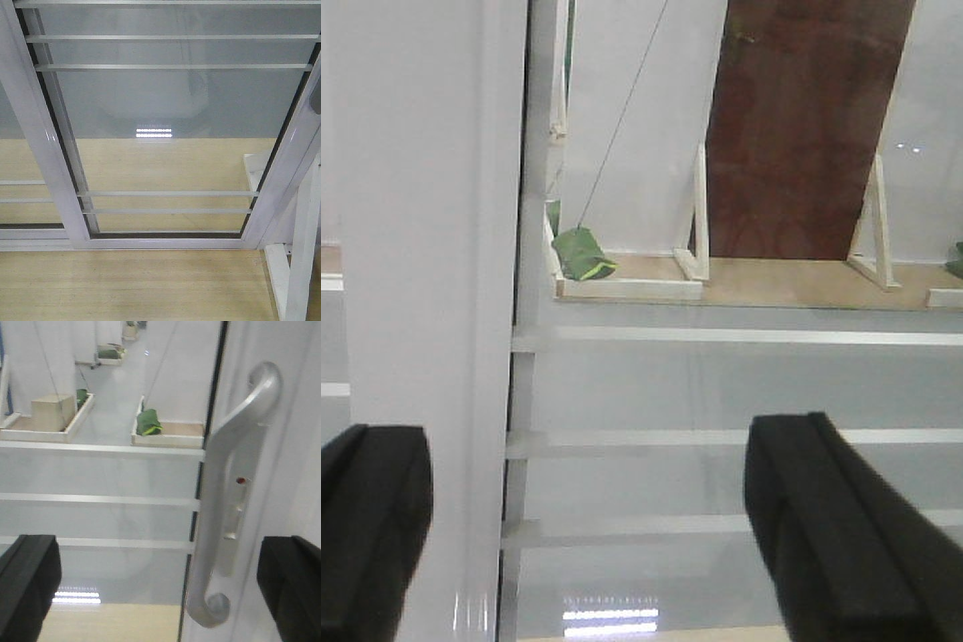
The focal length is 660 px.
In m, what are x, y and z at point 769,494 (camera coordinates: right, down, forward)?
(0.019, 0.026, 0.103)

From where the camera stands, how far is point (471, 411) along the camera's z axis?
0.34 meters

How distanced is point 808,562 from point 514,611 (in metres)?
0.39

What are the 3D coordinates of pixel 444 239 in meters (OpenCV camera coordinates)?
(-0.092, -0.038, 0.301)

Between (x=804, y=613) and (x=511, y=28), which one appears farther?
(x=511, y=28)

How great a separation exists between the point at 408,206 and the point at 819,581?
25.8 centimetres

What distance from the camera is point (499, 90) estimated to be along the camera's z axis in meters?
0.28

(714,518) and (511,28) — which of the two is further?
(714,518)

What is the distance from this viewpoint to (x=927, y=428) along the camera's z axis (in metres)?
0.42

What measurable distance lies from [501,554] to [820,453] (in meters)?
0.34

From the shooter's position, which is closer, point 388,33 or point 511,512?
point 388,33

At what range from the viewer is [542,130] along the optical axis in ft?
1.03

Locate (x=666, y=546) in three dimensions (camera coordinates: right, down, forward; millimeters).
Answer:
(15, 142, 427)

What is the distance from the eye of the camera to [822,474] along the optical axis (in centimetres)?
9.9

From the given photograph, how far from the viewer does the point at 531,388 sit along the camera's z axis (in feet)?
1.16

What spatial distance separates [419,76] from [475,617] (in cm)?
31.1

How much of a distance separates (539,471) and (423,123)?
0.671 ft

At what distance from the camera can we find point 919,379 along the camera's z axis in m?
0.40

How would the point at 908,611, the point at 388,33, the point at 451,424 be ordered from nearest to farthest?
the point at 908,611 < the point at 388,33 < the point at 451,424

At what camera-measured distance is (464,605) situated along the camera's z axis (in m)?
0.40

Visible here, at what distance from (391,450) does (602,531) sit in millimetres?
322

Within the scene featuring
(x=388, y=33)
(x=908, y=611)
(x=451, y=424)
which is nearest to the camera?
(x=908, y=611)

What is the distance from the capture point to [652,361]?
1.196 ft
